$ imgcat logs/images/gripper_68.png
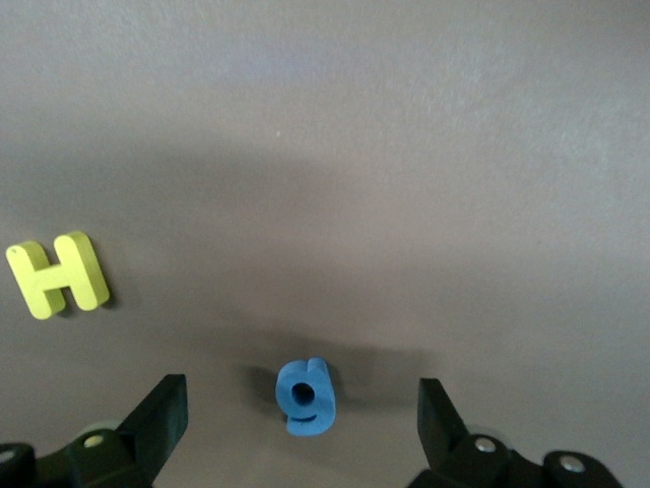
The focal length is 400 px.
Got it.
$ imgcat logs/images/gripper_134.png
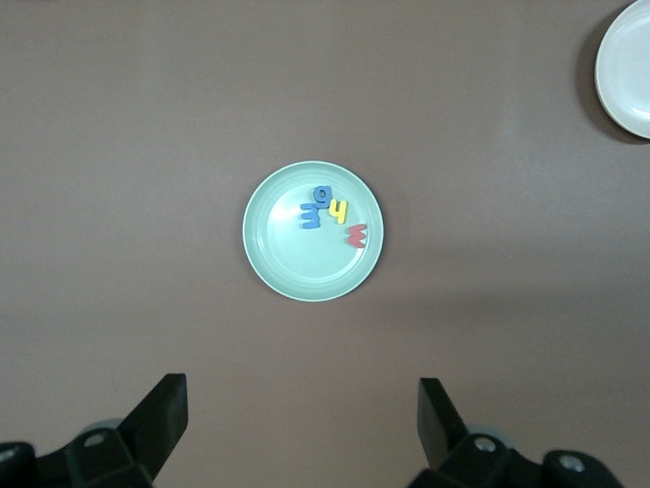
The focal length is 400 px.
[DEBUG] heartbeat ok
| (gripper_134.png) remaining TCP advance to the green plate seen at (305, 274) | 0.418m |
